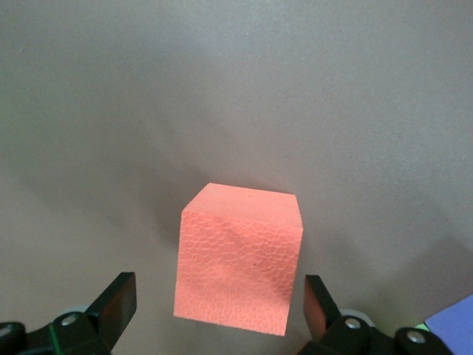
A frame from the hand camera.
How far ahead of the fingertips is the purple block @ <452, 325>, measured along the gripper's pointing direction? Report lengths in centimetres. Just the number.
2.0
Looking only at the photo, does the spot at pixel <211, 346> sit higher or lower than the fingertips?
lower
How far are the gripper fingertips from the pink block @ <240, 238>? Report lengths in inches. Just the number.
1.9
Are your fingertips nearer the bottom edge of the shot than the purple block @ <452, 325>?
no
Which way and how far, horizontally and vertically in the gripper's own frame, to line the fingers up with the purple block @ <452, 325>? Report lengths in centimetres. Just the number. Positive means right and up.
[+15.1, -3.4]
